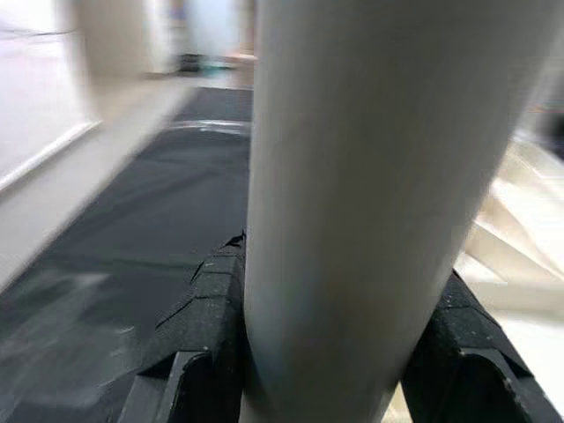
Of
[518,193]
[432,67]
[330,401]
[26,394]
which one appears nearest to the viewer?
[432,67]

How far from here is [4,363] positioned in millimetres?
215

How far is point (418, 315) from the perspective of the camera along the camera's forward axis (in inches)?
2.27

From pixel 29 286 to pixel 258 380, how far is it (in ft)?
0.89

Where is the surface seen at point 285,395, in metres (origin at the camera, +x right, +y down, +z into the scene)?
(0.001, 0.034, 0.064)

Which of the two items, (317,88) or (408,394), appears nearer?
(317,88)

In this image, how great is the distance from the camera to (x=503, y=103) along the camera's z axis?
4.5cm

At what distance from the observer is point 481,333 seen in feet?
0.20

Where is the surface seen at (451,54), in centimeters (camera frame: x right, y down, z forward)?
(2.0, -1.8, 4.1)

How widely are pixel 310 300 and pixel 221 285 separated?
0.02 metres

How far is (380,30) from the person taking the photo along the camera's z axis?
41 millimetres

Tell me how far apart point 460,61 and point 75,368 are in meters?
0.26

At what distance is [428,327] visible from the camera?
0.06 meters

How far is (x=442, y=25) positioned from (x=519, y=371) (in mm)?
53

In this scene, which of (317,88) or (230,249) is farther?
(230,249)

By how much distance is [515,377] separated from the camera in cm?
5.5

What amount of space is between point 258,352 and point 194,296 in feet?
0.05

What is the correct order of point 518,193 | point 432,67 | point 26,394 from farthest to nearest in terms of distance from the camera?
point 518,193 > point 26,394 > point 432,67

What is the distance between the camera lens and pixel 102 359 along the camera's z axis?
0.22 m

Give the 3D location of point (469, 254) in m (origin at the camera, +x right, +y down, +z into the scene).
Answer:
(0.161, 0.041, 0.303)

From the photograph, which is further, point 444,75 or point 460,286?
point 460,286

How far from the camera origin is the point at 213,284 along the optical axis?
0.227 feet
